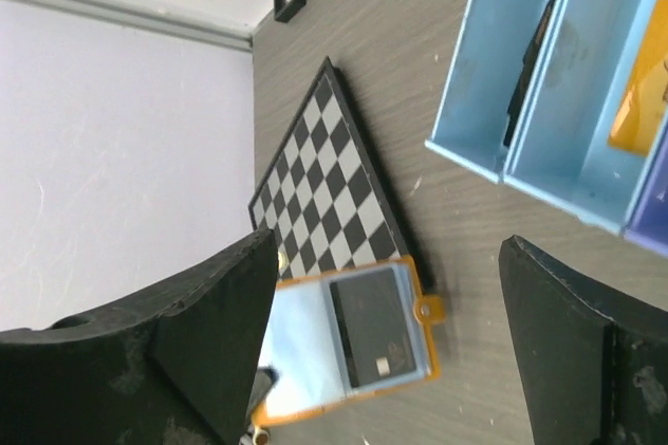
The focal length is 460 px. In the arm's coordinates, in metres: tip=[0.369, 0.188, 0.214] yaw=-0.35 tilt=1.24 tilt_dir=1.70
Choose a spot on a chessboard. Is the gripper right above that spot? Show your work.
Chessboard: pixel (320, 202)
Going straight down, the gripper lands at: (656, 246)
Error right in the image ≈ -0.375 m
Error up in the image ≈ 0.051 m
Image right, in the arm's axes = (cos(yaw), sin(yaw)) = (cos(-0.35), sin(-0.35)) = (0.939, -0.343)
Image up, in the arm's axes = (-sin(yaw), cos(yaw)) = (0.343, 0.939)
Move = error right · image right + error up · image up = -0.375 · (0.939, -0.343) + 0.051 · (0.343, 0.939) = (-0.335, 0.177) m
Target = tip + move = (0.369, 0.188) + (-0.335, 0.177) = (0.034, 0.365) m
Length of the move = √((-0.335)² + 0.177²) = 0.379 m
Lined up (within 0.02 m)? 0.379 ≥ 0.02, so no
